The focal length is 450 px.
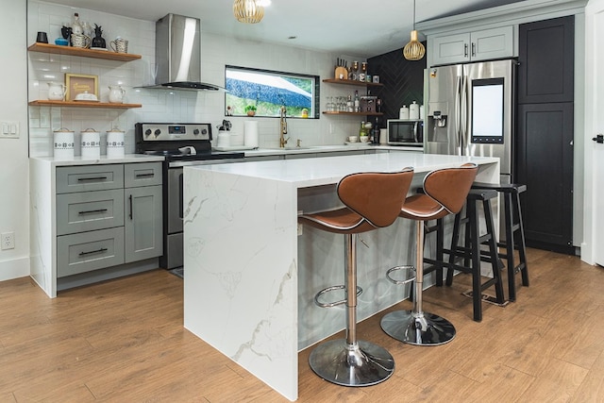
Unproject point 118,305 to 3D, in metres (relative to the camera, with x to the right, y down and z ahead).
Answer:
(-1.20, 0.68, 2.96)

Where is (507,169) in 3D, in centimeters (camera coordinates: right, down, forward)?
(195, -31, 432)

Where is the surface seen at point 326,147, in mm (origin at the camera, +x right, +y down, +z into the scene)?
(291, -651, 5496)

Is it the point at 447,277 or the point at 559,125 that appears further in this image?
the point at 559,125

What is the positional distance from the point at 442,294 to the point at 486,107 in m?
2.18

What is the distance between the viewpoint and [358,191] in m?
1.84

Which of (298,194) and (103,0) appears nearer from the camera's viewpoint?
(298,194)

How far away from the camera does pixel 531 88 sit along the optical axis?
4.18m

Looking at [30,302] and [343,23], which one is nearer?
[30,302]

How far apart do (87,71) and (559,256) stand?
4431mm

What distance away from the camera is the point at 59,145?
11.2 ft

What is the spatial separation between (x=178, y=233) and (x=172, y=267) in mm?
285

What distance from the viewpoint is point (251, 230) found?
2055 mm

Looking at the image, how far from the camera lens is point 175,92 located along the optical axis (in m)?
4.45

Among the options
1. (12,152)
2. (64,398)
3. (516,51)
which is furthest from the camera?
(516,51)

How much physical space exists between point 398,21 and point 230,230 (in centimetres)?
344

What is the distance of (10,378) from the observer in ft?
6.68

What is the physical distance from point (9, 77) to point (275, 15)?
2.29 metres

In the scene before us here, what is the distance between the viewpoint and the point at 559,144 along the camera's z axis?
4.07 m

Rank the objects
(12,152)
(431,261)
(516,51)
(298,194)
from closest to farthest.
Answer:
(298,194), (431,261), (12,152), (516,51)

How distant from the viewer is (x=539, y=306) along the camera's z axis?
113 inches

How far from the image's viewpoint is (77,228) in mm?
3238

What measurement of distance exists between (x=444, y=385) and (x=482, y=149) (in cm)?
304
